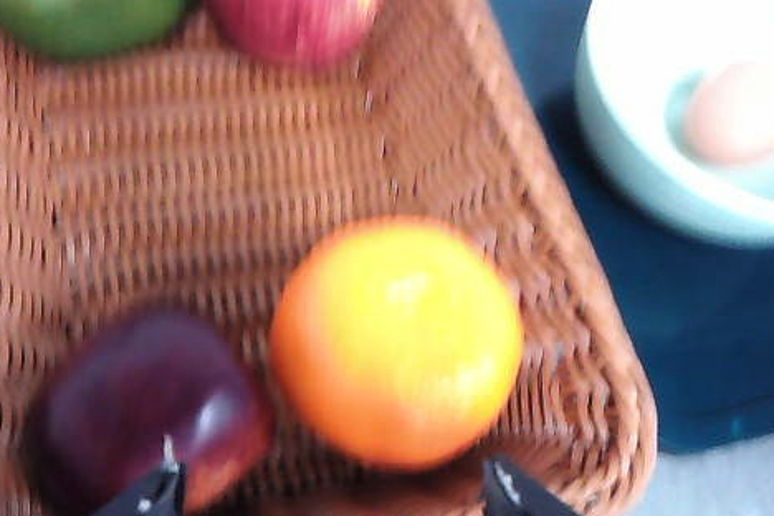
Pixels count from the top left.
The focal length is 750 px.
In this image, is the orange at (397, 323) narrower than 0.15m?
yep

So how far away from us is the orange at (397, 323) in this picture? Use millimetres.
214mm

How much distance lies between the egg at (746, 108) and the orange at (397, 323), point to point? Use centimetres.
22.5cm

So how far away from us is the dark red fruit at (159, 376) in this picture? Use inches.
7.8in

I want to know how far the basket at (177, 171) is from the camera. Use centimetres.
29.1cm

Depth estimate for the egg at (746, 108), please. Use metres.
0.337m

